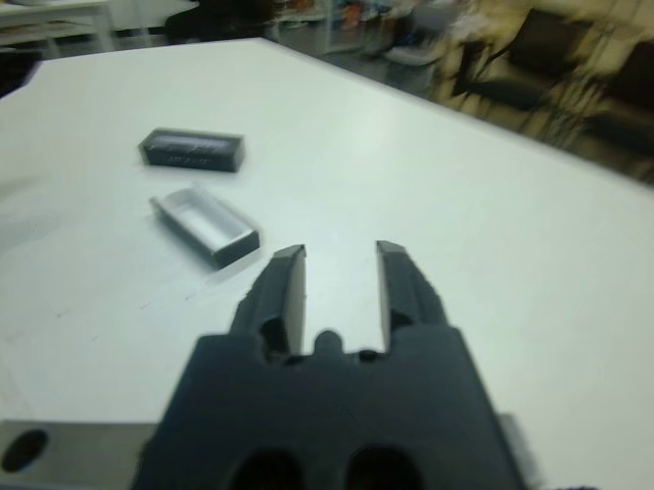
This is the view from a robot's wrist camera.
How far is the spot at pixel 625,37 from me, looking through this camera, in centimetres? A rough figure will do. 174 centimetres
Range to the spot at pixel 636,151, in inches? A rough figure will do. 65 inches
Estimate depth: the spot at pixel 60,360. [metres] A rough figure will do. 0.20 metres
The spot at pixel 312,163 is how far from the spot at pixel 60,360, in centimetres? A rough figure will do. 33 centimetres
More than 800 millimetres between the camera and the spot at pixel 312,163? No
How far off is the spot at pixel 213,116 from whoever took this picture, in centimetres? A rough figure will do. 48 centimetres
